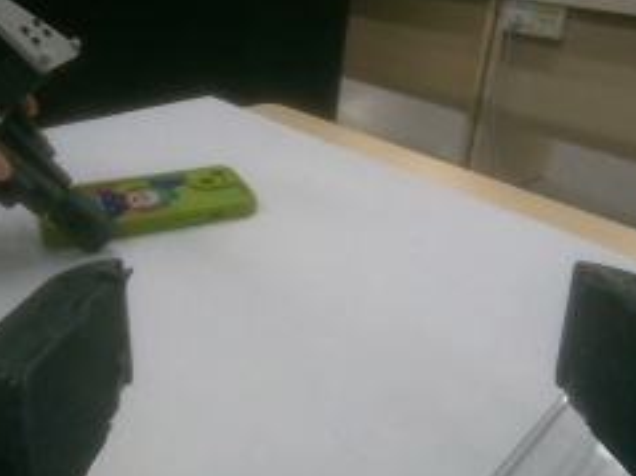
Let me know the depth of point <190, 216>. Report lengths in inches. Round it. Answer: 16 in
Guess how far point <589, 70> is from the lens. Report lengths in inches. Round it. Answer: 62 in
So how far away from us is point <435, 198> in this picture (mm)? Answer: 484 mm
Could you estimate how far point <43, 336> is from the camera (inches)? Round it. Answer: 3 in
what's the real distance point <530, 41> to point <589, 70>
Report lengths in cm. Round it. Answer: 18 cm
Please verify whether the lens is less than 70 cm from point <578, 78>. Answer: no
